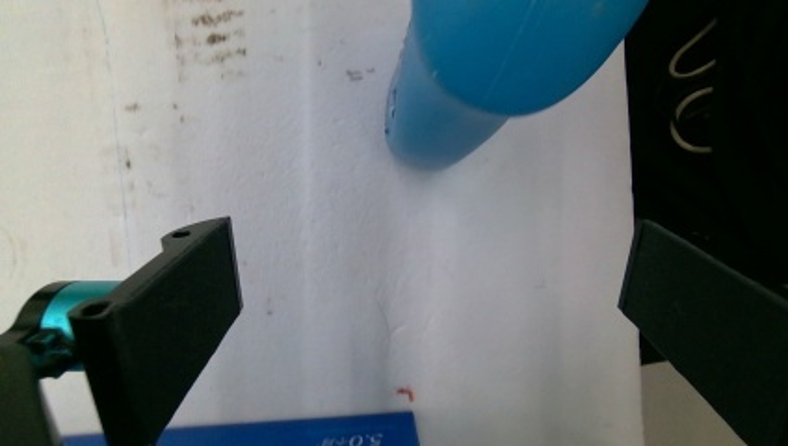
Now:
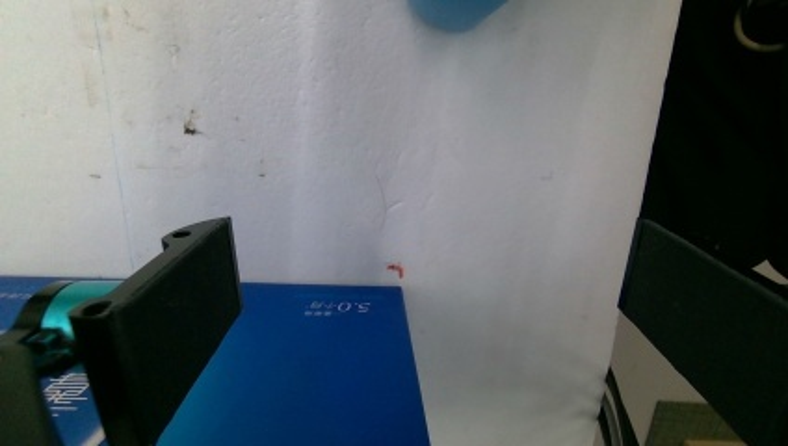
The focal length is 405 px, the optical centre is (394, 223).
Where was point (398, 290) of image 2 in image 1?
[410, 416]
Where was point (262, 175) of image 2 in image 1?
[270, 313]
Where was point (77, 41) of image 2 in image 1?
[106, 212]
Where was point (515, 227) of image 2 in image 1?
[518, 338]
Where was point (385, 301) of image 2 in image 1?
[397, 430]
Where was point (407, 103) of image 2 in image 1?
[399, 233]
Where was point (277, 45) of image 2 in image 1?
[279, 196]
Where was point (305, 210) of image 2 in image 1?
[312, 343]
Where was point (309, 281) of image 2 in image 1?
[320, 414]
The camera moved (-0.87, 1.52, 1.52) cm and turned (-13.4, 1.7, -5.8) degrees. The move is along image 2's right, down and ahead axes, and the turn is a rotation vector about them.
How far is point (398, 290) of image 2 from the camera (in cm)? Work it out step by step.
Same point in image 1: (410, 416)
Lens distortion: small
Without the rotation = (410, 416) rotated by (13.4, -1.7, 5.8) degrees = (384, 310)
Shift in y = 310 - 290 = 20 px
Pixels from centre = 310 - 223 = 87 px
Depth = (focal length * move down - pixels from centre * move ahead) / shift = (405 * 1.52 - 87 * 1.52) / 20 = (615.6 - 132.24) / 20 = 483.36 / 20 = 24.2 cm
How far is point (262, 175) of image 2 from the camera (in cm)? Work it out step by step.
Same point in image 1: (270, 313)
Lens distortion: small
Without the rotation = (270, 313) rotated by (13.4, -1.7, 5.8) degrees = (256, 204)
Shift in y = 204 - 175 = 29 px
Pixels from centre = 204 - 223 = -19 px
Depth = (focal length * move down - pixels from centre * move ahead) / shift = (405 * 1.52 - (-19) * 1.52) / 29 = (615.6 - (-28.88)) / 29 = 644.48 / 29 = 22.2 cm
